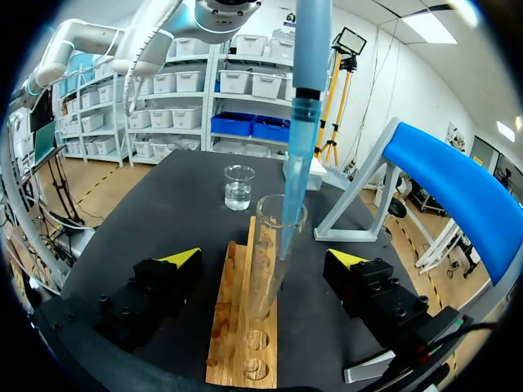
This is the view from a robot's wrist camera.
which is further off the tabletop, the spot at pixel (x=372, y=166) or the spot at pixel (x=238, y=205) spot at pixel (x=372, y=166)
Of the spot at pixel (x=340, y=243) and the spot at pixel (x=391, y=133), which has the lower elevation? spot at pixel (x=340, y=243)
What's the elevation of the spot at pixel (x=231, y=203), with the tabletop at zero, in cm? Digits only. 1.8
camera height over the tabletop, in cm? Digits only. 25.1
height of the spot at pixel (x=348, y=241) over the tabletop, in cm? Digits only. 0.0
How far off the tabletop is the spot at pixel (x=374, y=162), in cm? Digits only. 18.6
